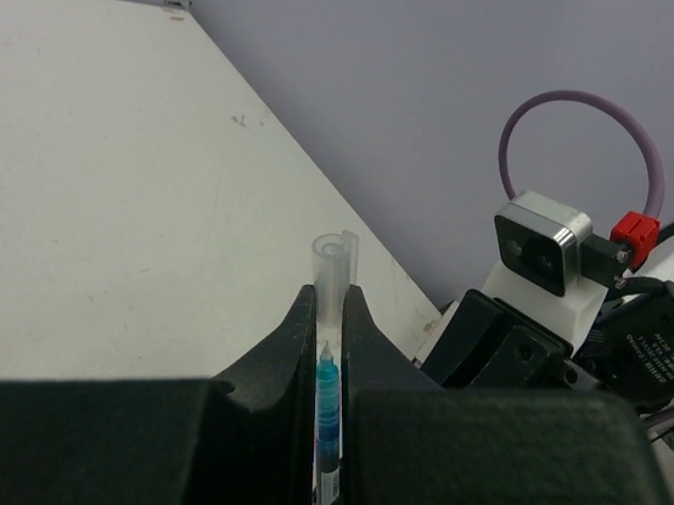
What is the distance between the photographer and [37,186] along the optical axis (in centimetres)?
45.8

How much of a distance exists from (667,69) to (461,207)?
0.326m

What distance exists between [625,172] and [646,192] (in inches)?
1.55

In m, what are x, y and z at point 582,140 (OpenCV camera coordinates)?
(0.344, -0.157, 0.645)

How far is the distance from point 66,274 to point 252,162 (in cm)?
33.3

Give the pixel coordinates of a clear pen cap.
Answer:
[332,265]

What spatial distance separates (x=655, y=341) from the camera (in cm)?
24.9

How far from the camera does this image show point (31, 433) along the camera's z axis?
34 mm

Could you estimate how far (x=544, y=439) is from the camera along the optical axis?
1.29 inches

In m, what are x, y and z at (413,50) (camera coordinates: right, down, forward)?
(0.118, -0.313, 0.721)

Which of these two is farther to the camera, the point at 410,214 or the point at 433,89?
the point at 410,214

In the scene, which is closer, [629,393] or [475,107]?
[629,393]

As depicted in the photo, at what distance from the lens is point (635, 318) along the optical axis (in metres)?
0.257

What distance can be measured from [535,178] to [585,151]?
76 millimetres

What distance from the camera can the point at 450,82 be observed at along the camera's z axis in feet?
2.326

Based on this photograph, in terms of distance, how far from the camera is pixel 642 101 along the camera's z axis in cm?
59.6

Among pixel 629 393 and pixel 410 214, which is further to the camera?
pixel 410 214

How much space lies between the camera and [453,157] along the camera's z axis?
29.16 inches
